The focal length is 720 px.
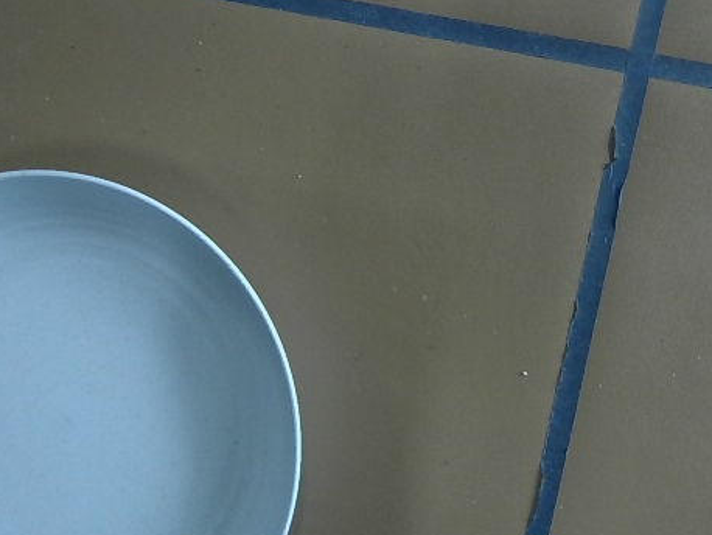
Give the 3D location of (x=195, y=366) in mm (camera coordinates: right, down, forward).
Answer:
(-72, 44, 330)

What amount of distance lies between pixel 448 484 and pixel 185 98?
0.210m

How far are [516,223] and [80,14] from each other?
0.221 meters

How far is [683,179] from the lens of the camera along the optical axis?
11.76 inches

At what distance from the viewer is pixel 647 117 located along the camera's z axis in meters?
0.299

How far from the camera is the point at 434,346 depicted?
0.319m

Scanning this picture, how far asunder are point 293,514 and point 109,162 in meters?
0.177

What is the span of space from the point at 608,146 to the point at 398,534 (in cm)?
19.4

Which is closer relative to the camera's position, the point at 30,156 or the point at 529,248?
the point at 529,248

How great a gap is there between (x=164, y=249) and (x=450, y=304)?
0.420 feet

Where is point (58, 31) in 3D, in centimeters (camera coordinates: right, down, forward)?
(-13.8, -10.9, 33.5)

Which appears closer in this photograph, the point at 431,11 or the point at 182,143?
the point at 431,11

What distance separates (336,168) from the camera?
0.320 m

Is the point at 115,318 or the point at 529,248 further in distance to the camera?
the point at 115,318

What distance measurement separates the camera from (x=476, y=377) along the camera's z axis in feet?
1.039

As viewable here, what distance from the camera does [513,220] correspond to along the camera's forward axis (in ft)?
1.017

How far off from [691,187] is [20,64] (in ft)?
1.009

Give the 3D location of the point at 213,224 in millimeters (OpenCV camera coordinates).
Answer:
(-65, -20, 330)

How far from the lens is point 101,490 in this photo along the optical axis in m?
0.339

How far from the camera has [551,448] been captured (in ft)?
1.029

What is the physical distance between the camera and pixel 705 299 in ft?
0.986
